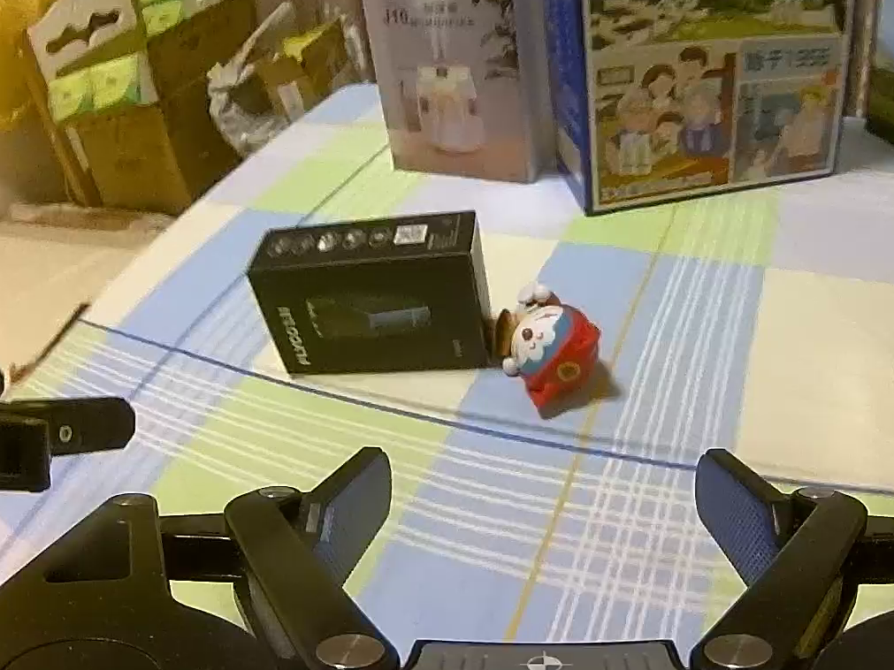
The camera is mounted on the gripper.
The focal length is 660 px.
the small black box - width = 8.6 centimeters.
shallower of the carton at (454, 15) and the small black box = The small black box.
